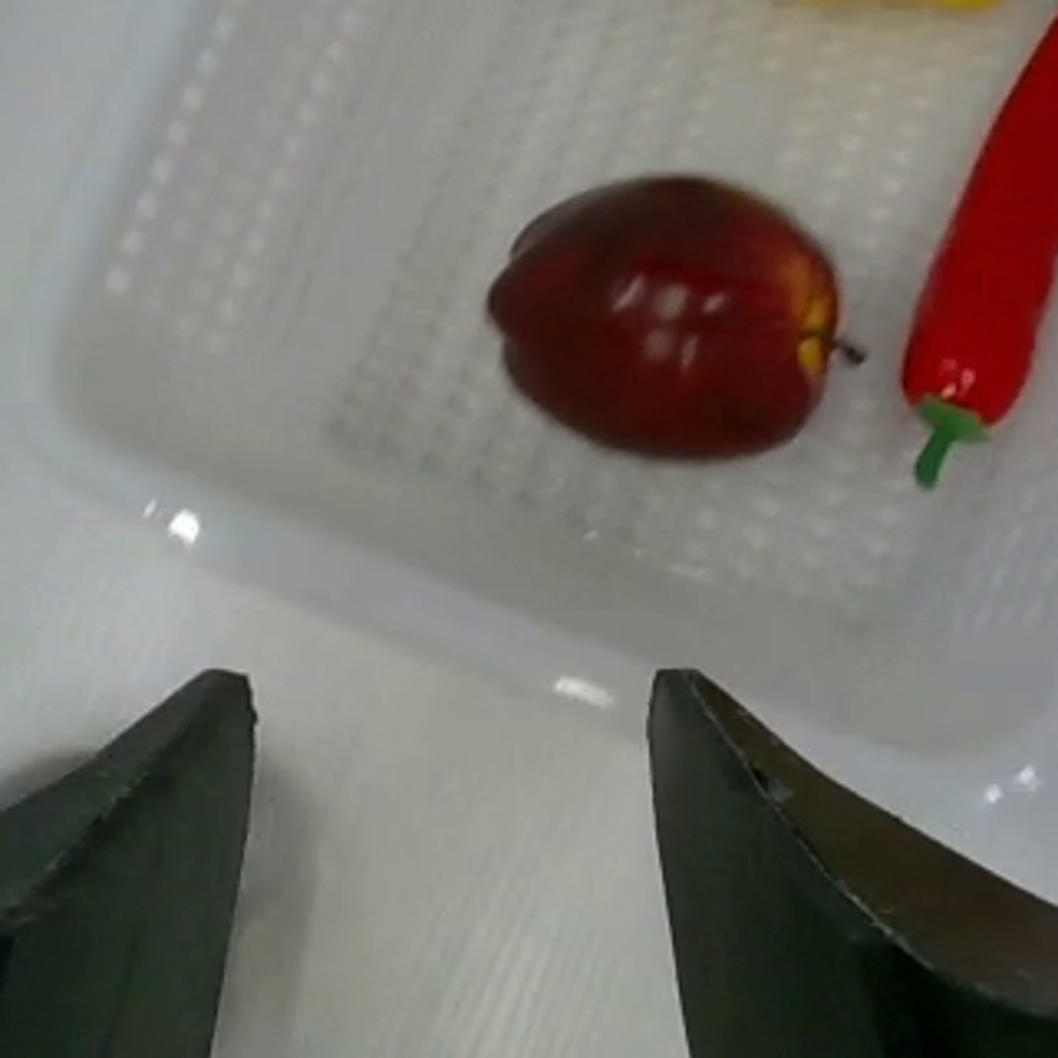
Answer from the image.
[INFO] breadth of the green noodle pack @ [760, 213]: Not in view
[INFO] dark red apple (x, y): [670, 318]
